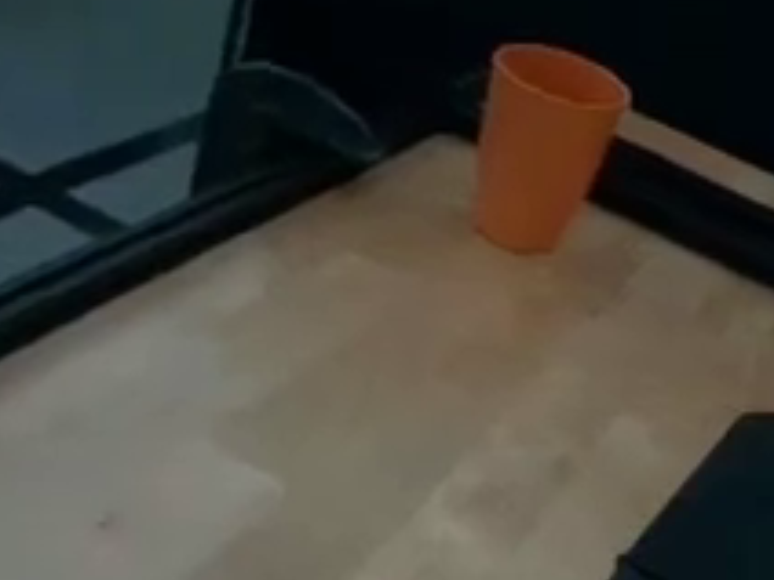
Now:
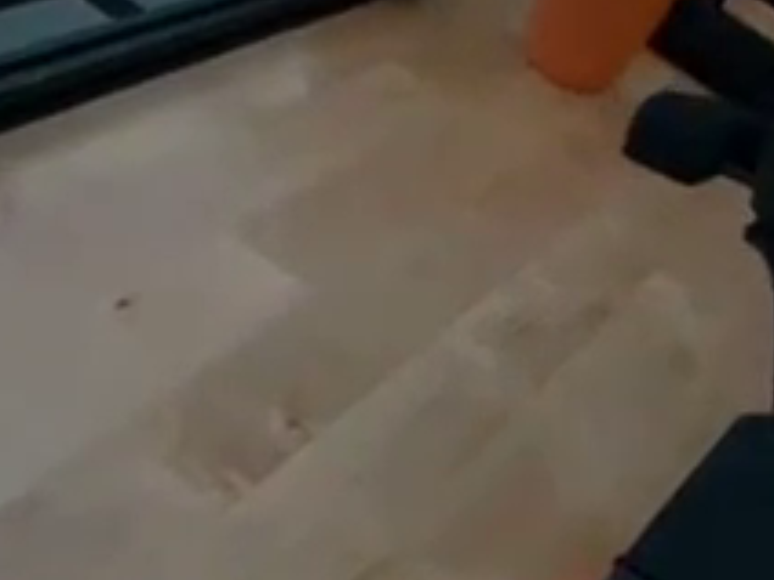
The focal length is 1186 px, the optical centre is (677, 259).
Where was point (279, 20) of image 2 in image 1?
[230, 227]
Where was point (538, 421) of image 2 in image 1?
out of view
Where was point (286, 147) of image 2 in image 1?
[248, 348]
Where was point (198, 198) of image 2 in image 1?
[168, 410]
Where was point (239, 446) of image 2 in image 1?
out of view
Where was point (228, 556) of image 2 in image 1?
out of view
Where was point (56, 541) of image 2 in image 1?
out of view
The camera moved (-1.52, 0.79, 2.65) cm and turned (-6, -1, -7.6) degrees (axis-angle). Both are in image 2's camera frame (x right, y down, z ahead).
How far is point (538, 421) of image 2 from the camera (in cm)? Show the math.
Same point in image 1: out of view, so can't triangulate
Estimated depth ~ 45.9 cm
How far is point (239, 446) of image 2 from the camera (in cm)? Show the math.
Same point in image 1: out of view, so can't triangulate
Estimated depth ~ 38.7 cm
